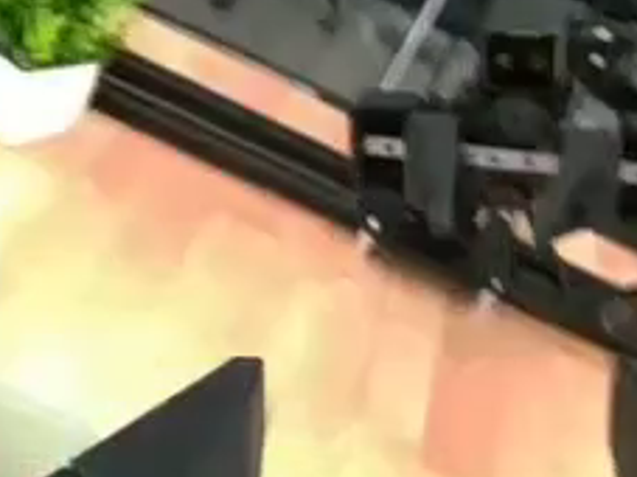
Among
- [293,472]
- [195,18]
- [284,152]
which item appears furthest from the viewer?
[195,18]

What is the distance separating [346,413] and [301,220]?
0.20 m

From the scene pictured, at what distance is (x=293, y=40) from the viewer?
10.094 feet

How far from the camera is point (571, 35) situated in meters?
0.50

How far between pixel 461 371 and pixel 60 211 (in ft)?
1.00

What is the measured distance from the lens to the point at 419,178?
0.51 meters

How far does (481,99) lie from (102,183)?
29.7cm

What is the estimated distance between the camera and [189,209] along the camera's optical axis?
2.233ft

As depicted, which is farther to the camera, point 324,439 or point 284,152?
point 284,152

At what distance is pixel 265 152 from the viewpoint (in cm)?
76.1

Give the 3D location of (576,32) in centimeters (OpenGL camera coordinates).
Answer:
(14.5, 11.6, -50.5)

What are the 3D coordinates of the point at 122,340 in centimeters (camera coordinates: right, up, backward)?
(-11.8, -6.2, -55.3)

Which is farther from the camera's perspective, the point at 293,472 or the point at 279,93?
the point at 279,93

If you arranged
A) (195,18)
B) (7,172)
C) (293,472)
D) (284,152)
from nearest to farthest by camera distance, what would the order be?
(293,472) < (7,172) < (284,152) < (195,18)

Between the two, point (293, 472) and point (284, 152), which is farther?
point (284, 152)

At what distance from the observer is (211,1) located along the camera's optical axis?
3.06 metres

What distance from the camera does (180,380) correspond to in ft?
1.79

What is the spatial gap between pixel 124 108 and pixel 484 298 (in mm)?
328

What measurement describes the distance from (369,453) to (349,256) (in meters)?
0.20

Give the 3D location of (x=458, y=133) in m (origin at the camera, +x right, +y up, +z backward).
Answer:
(0.079, 0.059, -0.509)

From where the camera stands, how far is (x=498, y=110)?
0.50m

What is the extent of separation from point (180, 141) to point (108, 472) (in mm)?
677

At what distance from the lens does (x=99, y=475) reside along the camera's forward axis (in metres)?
0.07
